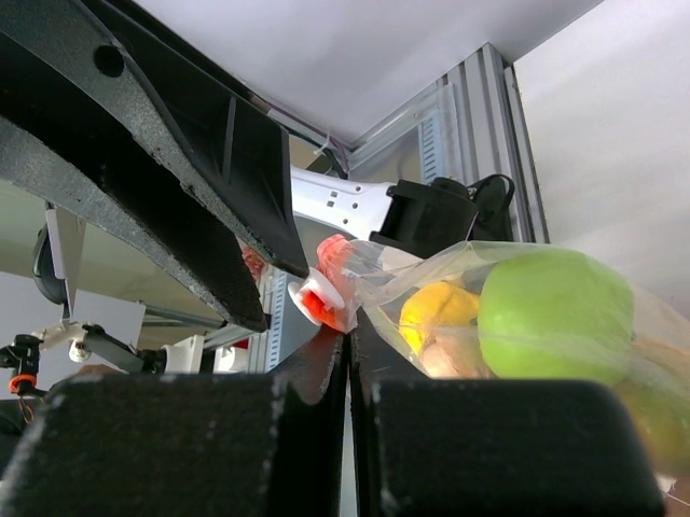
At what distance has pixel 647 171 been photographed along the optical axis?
0.37 meters

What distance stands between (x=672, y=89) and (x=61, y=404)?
19.10 inches

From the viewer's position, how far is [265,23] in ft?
1.80

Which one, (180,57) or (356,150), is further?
(356,150)

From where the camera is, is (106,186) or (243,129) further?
(243,129)

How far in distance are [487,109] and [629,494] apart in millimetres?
571

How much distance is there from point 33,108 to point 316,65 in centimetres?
54.0

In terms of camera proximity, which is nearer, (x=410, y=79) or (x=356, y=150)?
(x=410, y=79)

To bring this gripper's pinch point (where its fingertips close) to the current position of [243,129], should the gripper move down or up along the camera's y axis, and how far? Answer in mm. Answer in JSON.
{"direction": "up", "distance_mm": 68}

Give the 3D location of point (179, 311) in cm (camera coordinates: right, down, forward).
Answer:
(-85.7, 25.5, 211.5)

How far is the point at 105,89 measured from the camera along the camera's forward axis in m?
0.12

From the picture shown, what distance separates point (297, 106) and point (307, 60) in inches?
3.79

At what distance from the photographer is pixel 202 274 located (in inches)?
5.37

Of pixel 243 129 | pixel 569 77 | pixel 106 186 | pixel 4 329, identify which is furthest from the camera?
pixel 4 329

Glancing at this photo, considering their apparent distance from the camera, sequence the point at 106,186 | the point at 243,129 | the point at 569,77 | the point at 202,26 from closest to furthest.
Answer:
1. the point at 106,186
2. the point at 243,129
3. the point at 569,77
4. the point at 202,26

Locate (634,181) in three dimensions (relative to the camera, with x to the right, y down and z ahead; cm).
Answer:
(25.4, -7.1, 37.2)

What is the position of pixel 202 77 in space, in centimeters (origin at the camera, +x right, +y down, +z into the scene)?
(-5.4, -6.8, 15.4)

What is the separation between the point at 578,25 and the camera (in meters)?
0.47

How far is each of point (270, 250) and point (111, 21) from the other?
90mm

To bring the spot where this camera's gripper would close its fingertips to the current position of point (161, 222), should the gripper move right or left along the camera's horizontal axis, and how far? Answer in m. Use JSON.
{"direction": "left", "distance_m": 0.062}

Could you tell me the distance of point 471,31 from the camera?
0.55 m

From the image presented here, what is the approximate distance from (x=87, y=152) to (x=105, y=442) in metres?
0.13

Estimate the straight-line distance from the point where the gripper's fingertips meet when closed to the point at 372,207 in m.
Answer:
0.26

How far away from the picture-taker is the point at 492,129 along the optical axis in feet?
1.70

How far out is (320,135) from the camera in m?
0.74

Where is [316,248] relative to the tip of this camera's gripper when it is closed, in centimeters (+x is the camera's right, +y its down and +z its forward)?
(-5.9, -4.0, 62.1)

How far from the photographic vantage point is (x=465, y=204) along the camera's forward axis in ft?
1.21
